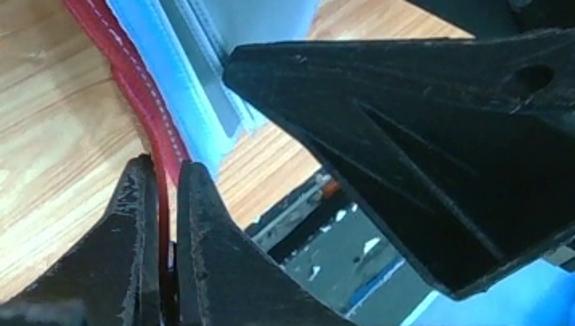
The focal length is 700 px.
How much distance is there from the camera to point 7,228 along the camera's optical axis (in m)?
0.18

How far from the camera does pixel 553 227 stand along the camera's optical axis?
0.14 m

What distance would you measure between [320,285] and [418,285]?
9.4 cm

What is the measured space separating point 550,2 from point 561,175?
7.8cm

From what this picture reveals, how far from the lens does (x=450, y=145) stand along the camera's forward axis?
0.16 m

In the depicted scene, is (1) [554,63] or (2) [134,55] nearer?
(1) [554,63]

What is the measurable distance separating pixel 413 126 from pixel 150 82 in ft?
0.20

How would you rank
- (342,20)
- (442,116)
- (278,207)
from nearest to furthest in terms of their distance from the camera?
(442,116)
(342,20)
(278,207)

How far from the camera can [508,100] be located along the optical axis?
0.13 m

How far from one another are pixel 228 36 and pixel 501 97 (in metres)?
0.08

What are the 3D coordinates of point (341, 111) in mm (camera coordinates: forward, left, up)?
(167, -12, 12)

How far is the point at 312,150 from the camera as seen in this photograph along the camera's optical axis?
180 mm

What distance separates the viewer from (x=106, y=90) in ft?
0.61

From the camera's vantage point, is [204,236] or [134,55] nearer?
[204,236]

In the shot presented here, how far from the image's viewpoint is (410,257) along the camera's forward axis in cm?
17.4

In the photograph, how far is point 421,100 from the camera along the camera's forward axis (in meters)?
0.15

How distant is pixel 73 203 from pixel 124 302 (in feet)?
0.41

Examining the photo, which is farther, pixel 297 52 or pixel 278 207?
pixel 278 207

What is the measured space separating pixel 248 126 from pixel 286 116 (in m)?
0.02

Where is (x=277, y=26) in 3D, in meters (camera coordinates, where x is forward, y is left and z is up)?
(0.208, 0.003, 0.041)

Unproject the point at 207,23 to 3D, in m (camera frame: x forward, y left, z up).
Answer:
(0.174, 0.020, 0.036)

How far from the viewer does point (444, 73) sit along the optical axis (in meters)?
0.14

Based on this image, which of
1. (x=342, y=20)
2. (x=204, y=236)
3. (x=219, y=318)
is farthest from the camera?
(x=342, y=20)
